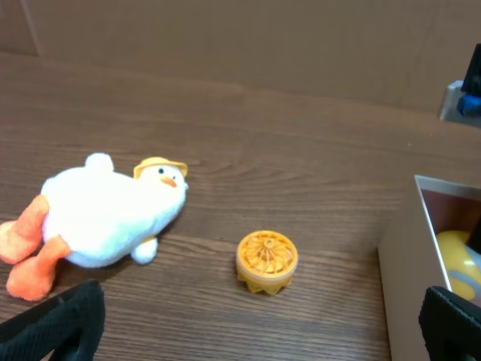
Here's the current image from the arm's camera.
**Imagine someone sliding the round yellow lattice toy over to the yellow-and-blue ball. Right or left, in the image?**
right

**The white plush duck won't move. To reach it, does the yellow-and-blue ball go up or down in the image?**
up

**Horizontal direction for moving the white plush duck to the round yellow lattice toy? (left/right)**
right

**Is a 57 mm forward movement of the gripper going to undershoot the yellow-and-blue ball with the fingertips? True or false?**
true

